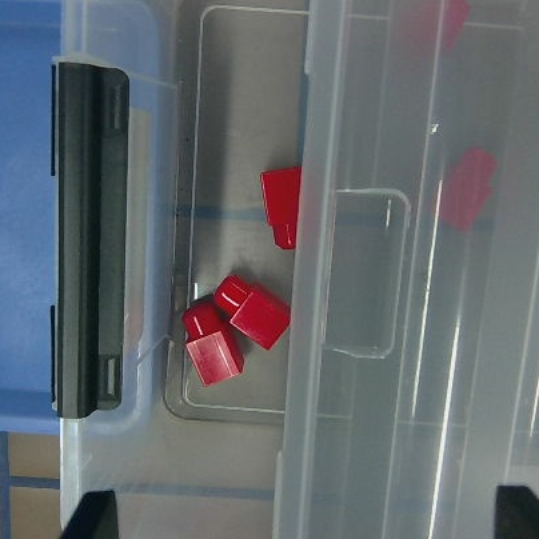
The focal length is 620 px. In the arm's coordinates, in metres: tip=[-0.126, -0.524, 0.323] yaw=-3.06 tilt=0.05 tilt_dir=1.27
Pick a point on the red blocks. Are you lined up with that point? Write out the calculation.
Red blocks: at (211, 358)
Where the gripper would land: (281, 285)
Offset right in the picture: about -0.053 m
Offset up in the picture: about -0.047 m
Picture right, in the arm's axes = (cos(yaw), sin(yaw)) = (cos(-3.06), sin(-3.06)) = (-0.997, -0.082)
Picture up, in the arm's axes = (-sin(yaw), cos(yaw)) = (0.082, -0.997)
Move = offset right * picture right + offset up * picture up = -0.053 * (-0.997, -0.082) + (-0.047) * (0.082, -0.997) = (0.049, 0.051) m
Target = tip + move = (-0.126, -0.524) + (0.049, 0.051) = (-0.077, -0.473) m
Distance to move = sqrt(0.049^2 + 0.051^2) = 0.071 m
Lined up (within 0.02 m)? 0.071 >= 0.02, so no
